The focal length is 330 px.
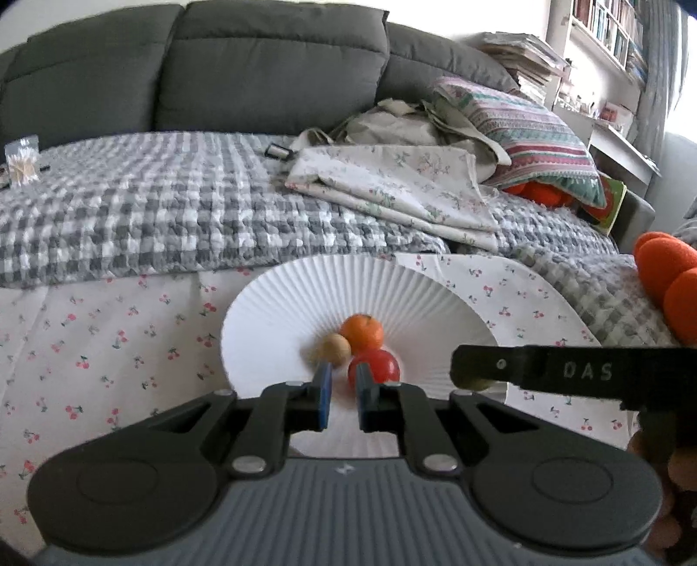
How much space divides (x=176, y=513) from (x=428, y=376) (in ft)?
0.75

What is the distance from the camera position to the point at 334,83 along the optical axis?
27.01 inches

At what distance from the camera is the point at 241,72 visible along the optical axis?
0.62 metres

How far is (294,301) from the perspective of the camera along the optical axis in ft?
0.88

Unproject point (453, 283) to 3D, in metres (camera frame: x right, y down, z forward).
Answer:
(0.126, -0.010, 0.362)

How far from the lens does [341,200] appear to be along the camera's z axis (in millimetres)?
387

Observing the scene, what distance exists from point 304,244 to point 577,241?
1.798 feet

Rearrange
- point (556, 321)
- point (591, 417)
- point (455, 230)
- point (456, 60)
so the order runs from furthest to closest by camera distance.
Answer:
point (456, 60)
point (455, 230)
point (556, 321)
point (591, 417)

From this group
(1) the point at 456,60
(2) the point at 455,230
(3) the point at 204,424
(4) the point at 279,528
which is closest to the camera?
(4) the point at 279,528

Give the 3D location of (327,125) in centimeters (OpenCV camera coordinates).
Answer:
(-4.0, -40.6, 71.5)

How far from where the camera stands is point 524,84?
876mm

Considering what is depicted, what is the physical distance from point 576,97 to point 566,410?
1691 mm

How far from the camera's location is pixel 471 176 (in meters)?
0.51

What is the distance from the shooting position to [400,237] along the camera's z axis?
1.254ft

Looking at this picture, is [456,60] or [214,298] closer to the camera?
[214,298]

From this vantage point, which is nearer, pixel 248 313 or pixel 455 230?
pixel 248 313

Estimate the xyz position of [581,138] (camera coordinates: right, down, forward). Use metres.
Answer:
(1.019, -0.660, 0.997)

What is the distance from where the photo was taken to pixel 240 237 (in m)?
0.33

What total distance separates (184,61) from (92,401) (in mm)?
808

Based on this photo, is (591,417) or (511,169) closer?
(591,417)

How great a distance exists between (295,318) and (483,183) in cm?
48.9

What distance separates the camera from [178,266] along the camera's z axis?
0.982 feet

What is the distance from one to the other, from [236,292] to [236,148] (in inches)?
16.13
